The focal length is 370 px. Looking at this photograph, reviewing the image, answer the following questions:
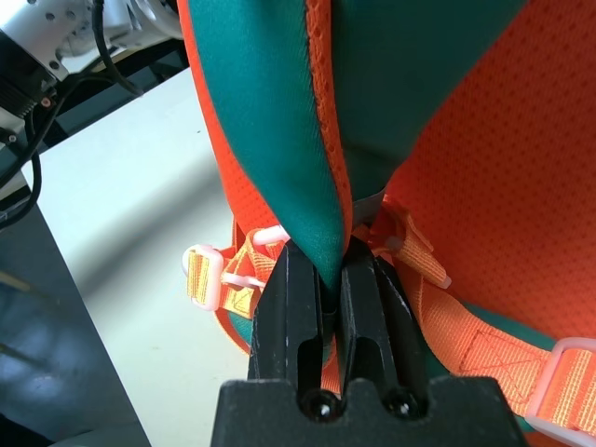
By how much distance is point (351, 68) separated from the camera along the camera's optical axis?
0.08 metres

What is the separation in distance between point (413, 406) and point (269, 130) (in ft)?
0.20

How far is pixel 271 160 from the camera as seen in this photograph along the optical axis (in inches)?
3.39

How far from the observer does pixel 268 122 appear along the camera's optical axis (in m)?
0.08

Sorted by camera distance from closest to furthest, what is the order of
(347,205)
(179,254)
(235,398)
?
(235,398) < (347,205) < (179,254)

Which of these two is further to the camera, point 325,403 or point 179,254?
point 179,254

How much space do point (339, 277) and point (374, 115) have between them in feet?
0.14

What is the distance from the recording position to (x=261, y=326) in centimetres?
8.3

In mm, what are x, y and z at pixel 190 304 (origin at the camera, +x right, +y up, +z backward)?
(-75, -60, -271)

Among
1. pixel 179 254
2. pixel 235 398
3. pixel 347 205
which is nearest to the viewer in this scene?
pixel 235 398

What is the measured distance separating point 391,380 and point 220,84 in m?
0.07

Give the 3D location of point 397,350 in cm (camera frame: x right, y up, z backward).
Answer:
(2.2, -2.6, -7.6)

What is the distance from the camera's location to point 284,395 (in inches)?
2.38

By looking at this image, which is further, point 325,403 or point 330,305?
point 330,305

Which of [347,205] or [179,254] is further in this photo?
[179,254]

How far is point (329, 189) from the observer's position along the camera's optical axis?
86 mm

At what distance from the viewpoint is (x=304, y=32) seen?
6.8cm

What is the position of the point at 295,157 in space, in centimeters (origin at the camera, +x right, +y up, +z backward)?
(0.1, 1.5, -8.3)

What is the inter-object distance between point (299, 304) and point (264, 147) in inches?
1.46

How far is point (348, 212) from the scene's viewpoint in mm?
91

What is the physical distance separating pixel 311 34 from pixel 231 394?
0.07m

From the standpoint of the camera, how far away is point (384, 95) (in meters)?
0.09

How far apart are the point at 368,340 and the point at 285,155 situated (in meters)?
0.04
